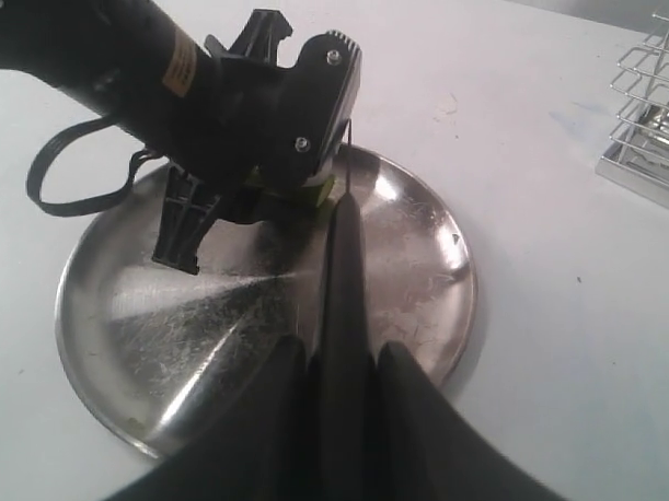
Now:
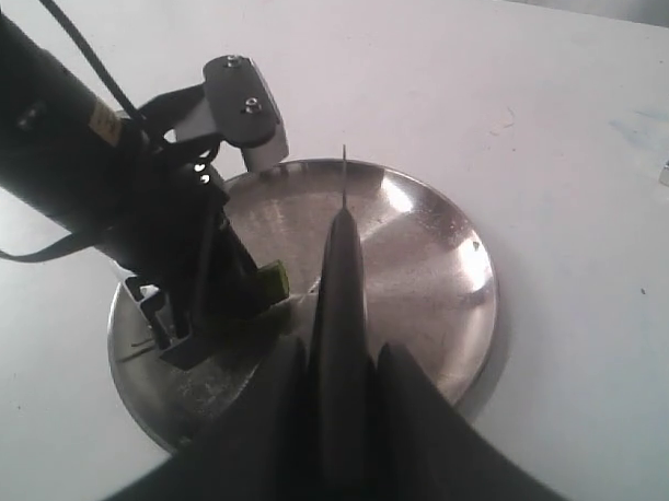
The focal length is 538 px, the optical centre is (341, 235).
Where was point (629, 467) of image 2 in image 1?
[567, 454]
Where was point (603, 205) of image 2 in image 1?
[543, 193]
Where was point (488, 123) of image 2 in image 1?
[432, 108]
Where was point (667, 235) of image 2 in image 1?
[603, 224]
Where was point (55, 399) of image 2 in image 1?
out of view
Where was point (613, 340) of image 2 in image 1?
[552, 327]
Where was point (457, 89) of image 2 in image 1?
[401, 73]
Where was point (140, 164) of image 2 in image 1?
moved
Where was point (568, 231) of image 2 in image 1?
[509, 218]
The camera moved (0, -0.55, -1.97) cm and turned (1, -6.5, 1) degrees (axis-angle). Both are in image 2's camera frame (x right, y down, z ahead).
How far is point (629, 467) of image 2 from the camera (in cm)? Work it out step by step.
Match in image 1: (567, 454)
Lens distortion: small
With the camera's turn undone = (567, 454) rotated by (-1, 6.5, -1) degrees = (649, 473)
Shift in x = 649 − 629 = 20 px
Pixels from centre = 649 − 341 = 308 px
Depth = (focal length × move right − pixels from centre × move ahead) / shift = (538 × 0 − 308 × (-1.97)) / 20 = (0 − (-606.76)) / 20 = 606.76 / 20 = 30.3 cm
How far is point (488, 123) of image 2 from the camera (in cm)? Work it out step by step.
Match in image 1: (432, 108)
Lens distortion: small
With the camera's turn undone = (432, 108) rotated by (-1, 6.5, -1) degrees = (494, 113)
Shift in y = 113 − 123 = -10 px
Pixels from centre = 113 − 235 = -122 px
Depth = (focal length × move down − pixels from centre × move ahead) / shift = (538 × (-0.55) − (-122) × (-1.97)) / (-10) = (-295.9 − 240.34) / (-10) = -536.24 / (-10) = 53.6 cm
